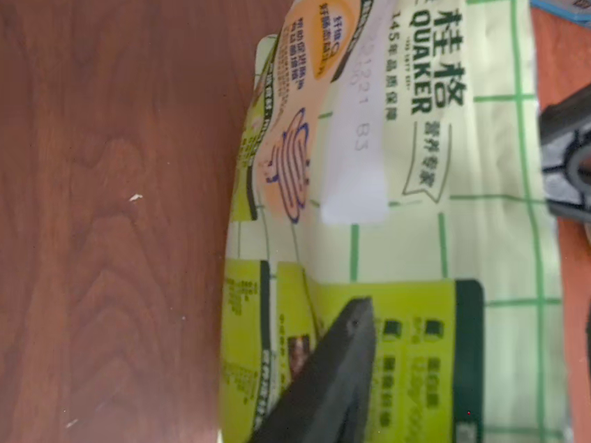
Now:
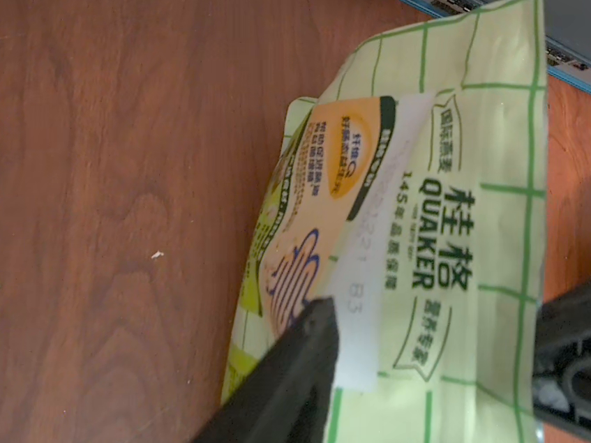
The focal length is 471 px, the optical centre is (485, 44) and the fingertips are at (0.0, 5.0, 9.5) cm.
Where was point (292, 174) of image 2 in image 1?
[274, 79]
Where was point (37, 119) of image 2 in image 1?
out of view
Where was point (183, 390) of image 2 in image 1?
[179, 326]
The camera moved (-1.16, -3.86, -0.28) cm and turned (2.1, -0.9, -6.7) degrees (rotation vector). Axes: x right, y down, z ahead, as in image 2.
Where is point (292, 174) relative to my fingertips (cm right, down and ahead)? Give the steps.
In image 1: (274, 79)
Lens distortion: small
Without the rotation = (274, 79) rotated by (-2.1, 0.9, 6.7) degrees = (279, 72)
Shift in y = 72 - 174 = -102 px
Pixels from centre = 72 - 44 = 28 px
Depth = (focal length * move down - pixels from centre * move ahead) / shift = (471 * (-3.86) - 28 * (-0.28)) / (-102) = (-1818.06 - (-7.84)) / (-102) = -1810.22 / (-102) = 17.7 cm
Right of the camera ~ -7.3 cm
Down from the camera ~ 4.5 cm
Offset = (right, down, depth) - fingertips = (-7.3, 4.5, 17.7) - (0.0, 5.0, 9.5) = (-7.3, -0.5, 8.2) cm
Between the fingers? no
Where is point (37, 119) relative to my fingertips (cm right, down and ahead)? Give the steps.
In image 1: out of view, so can't triangulate
Depth by eye ~ 21.3 cm
Right of the camera ~ -20.4 cm
Down from the camera ~ 3.1 cm
Offset = (right, down, depth) - fingertips = (-20.4, 3.1, 21.3) - (0.0, 5.0, 9.5) = (-20.4, -1.9, 11.8) cm
Between the fingers? no
